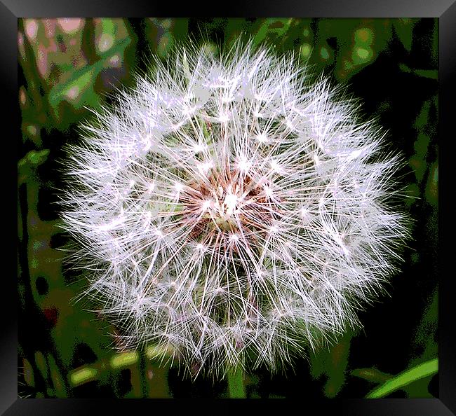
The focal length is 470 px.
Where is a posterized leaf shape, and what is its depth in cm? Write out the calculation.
Pixel: (405, 379)
Endpoints: (366, 398), (438, 363)
Apparent size = sqrt((438 - 366)^2 + (398 - 363)^2) = 80 px
Actual size ≈ 1.1 cm
Depth = focal length * actual size / apparent size = 470 * 1.1 / 80 = 6.5 cm
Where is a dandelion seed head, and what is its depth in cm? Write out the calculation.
Pixel: (233, 209)
Endpoints: (70, 181), (404, 239)
Apparent size = sqrt((404 - 70)^2 + (239 - 181)^2) = 339 px
Actual size ≈ 4.5 cm
Depth = focal length * actual size / apparent size = 470 * 4.5 / 339 = 6.2 cm
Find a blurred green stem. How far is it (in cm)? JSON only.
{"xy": [236, 384], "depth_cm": 6.5}
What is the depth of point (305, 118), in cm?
6.2
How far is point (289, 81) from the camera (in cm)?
6.3
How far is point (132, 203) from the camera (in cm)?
6.2
